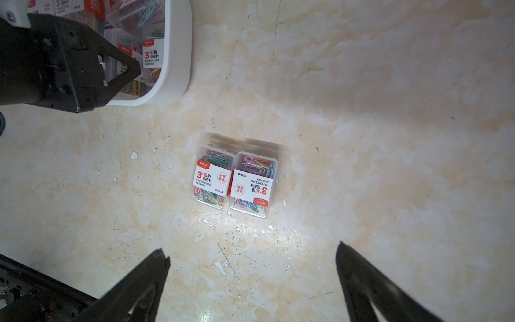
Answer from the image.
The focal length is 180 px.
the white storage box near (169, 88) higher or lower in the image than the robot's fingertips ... higher
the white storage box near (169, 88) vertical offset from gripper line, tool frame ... up by 0.059 m
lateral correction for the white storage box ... left
